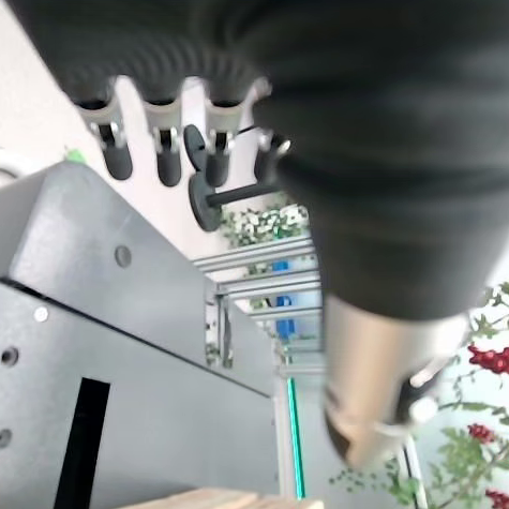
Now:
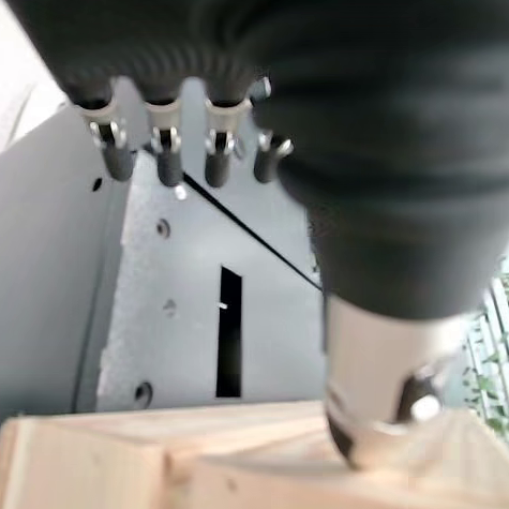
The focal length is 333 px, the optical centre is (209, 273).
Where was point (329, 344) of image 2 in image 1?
on the gripper
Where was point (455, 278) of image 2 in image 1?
on the gripper
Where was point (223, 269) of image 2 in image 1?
[84, 380]
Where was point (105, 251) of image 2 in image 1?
out of view
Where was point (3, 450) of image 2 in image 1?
out of view
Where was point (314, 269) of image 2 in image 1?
[210, 354]
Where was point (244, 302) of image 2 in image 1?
[109, 410]
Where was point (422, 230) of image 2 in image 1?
on the gripper
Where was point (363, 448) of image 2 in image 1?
on the gripper
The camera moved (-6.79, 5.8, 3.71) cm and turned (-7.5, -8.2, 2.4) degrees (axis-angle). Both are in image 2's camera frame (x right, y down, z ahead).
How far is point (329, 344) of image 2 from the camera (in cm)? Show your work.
In image 1: it moves with the camera, so can't triangulate
Depth ≈ 7.0 cm
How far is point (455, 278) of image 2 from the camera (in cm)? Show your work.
In image 1: it moves with the camera, so can't triangulate
Depth ≈ 5.2 cm
